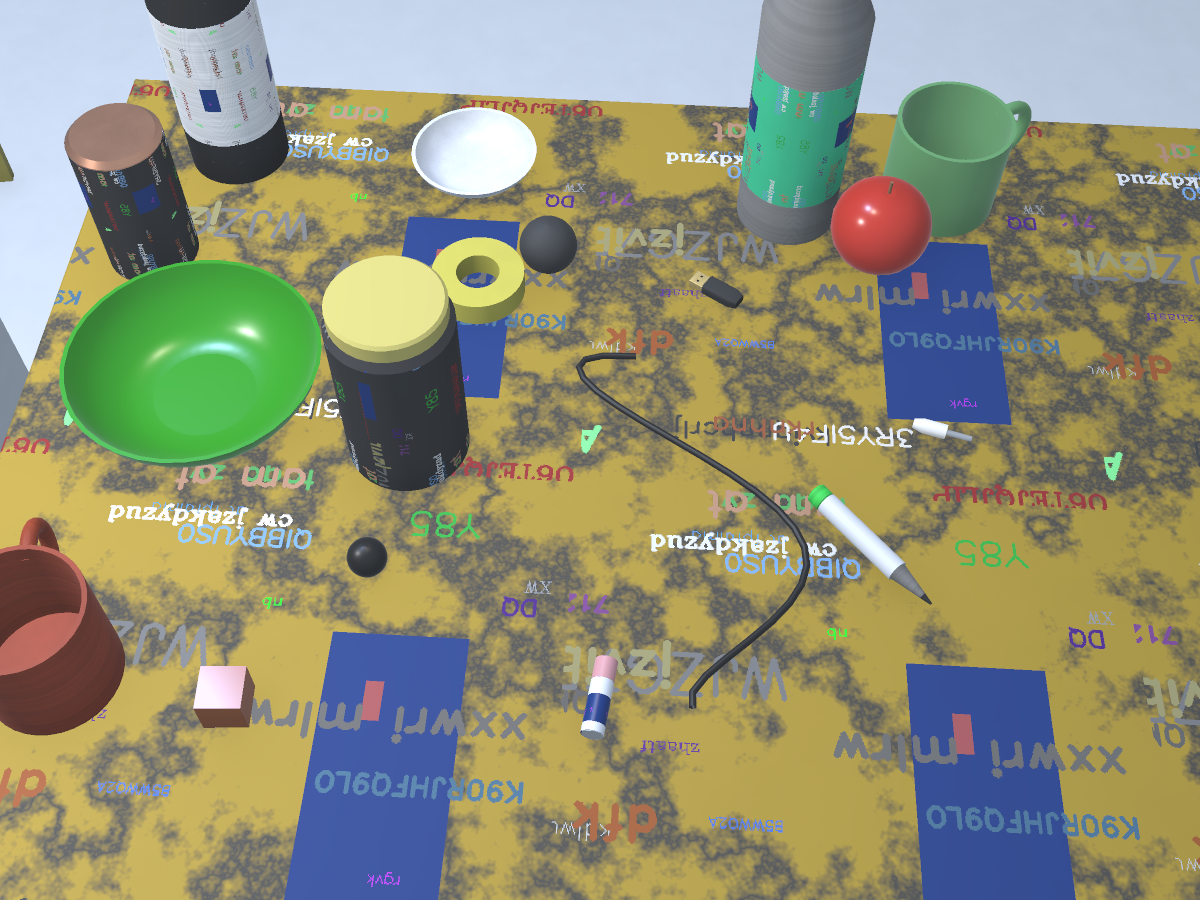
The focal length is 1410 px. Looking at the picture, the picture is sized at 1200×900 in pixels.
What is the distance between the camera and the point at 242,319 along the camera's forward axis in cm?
101.3

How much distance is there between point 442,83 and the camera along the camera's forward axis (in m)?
2.228

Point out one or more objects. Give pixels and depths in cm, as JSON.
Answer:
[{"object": "can", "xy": [131, 188], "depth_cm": 96.9}, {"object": "ball", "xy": [367, 557], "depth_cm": 89.1}]

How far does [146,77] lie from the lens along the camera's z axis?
2.228m

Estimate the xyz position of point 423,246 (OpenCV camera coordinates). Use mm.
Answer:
(-134, -155, 1075)

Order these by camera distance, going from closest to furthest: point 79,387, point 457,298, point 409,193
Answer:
point 79,387 → point 457,298 → point 409,193

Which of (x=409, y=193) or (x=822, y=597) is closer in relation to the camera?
(x=822, y=597)

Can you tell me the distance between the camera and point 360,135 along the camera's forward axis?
114.3 cm

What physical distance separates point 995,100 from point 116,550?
27.88 inches

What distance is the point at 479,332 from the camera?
1.027 meters

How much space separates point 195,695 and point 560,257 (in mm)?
406

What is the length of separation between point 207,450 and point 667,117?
0.467m

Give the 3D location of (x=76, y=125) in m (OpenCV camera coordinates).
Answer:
(-0.359, -0.223, 0.970)

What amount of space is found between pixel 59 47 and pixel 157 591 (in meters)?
1.655

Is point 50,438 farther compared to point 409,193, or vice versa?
point 409,193

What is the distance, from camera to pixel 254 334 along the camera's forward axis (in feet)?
3.315

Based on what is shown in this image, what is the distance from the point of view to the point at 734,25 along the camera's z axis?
2316 mm

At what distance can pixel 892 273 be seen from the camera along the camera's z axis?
1.045 metres
